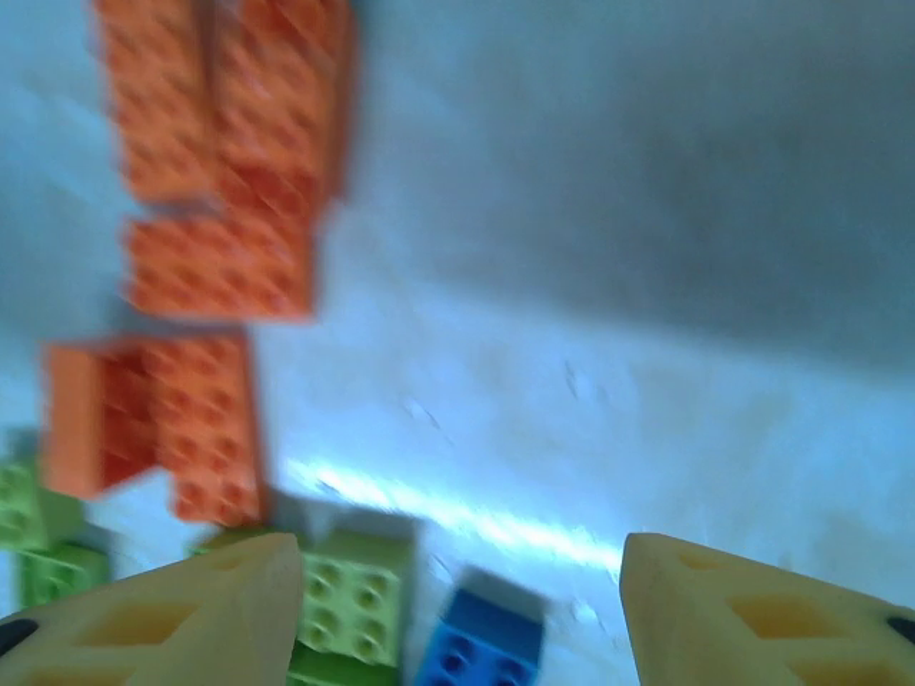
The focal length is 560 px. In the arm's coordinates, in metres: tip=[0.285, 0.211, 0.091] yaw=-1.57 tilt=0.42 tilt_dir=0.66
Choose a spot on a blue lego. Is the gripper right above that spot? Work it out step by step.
Blue lego: pixel (479, 650)
Going straight down, the gripper lands at: (529, 436)
Error right in the image ~ -0.011 m
Error up in the image ~ -0.060 m
Image right, in the arm's axes = (cos(yaw), sin(yaw)) = (cos(-1.57), sin(-1.57)) = (0.001, -1.000)
Image up, in the arm's axes = (-sin(yaw), cos(yaw)) = (1.000, 0.001)
Move = error right * image right + error up * image up = -0.011 * (0.001, -1.000) + (-0.060) * (1.000, 0.001) = (-0.060, 0.011) m
Target = tip + move = (0.285, 0.211) + (-0.060, 0.011) = (0.225, 0.222) m
Distance to move = sqrt((-0.060)**2 + 0.011**2) = 0.061 m
Lined up (within 0.02 m)? 0.061 >= 0.02, so no
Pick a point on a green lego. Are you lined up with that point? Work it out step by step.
Green lego: pixel (350, 593)
Going straight down, the gripper lands at: (529, 436)
Error right in the image ~ -0.050 m
Error up in the image ~ -0.046 m
Image right, in the arm's axes = (cos(yaw), sin(yaw)) = (cos(-1.57), sin(-1.57)) = (0.001, -1.000)
Image up, in the arm's axes = (-sin(yaw), cos(yaw)) = (1.000, 0.001)
Move = error right * image right + error up * image up = -0.050 * (0.001, -1.000) + (-0.046) * (1.000, 0.001) = (-0.046, 0.050) m
Target = tip + move = (0.285, 0.211) + (-0.046, 0.050) = (0.239, 0.261) m
Distance to move = sqrt((-0.046)**2 + 0.050**2) = 0.068 m
Lined up (within 0.02 m)? 0.068 >= 0.02, so no
